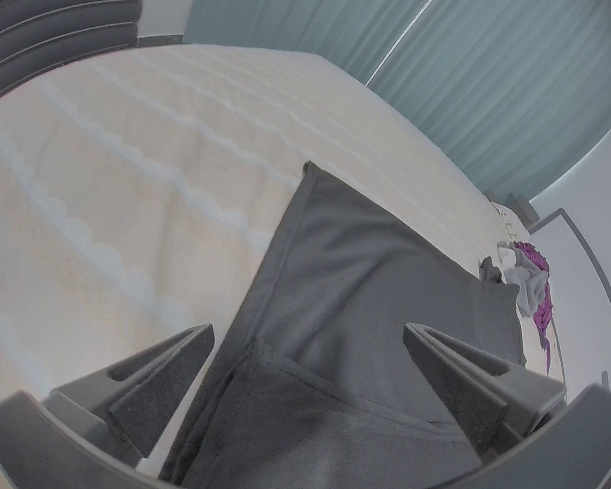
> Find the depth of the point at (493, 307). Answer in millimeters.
316 mm.
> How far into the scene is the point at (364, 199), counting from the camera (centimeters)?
24.5 cm.
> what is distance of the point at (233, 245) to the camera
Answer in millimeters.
142 mm.
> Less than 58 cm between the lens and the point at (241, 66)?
Yes.
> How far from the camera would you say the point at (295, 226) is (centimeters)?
17.3 cm.
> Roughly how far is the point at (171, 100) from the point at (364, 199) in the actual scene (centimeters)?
26.7 cm.
